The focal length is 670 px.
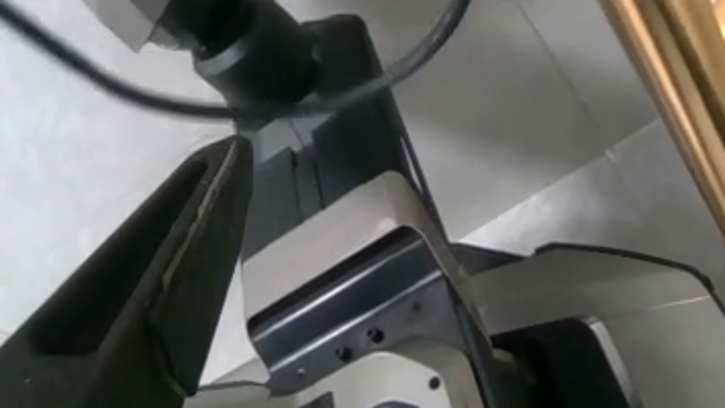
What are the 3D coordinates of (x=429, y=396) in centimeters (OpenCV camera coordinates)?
(3.9, 10.9, 38.2)

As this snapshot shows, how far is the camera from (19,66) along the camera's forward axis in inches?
24.18

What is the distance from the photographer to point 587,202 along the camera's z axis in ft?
2.984

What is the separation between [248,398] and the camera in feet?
1.440

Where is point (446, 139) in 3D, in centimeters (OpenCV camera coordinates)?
(11.2, -8.5, 87.2)

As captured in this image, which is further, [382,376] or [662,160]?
[662,160]

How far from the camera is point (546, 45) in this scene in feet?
2.520

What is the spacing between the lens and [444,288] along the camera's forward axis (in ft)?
1.420

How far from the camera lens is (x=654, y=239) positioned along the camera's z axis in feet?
2.669

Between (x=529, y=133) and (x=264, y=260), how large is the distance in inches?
19.85

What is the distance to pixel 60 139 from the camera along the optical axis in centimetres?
67.8

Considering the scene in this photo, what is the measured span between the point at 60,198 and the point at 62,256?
3.70 inches

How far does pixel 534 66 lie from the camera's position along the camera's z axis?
79.1cm

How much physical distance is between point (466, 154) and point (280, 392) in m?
0.524

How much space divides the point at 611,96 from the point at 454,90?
21.7cm

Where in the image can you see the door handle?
[693,115]
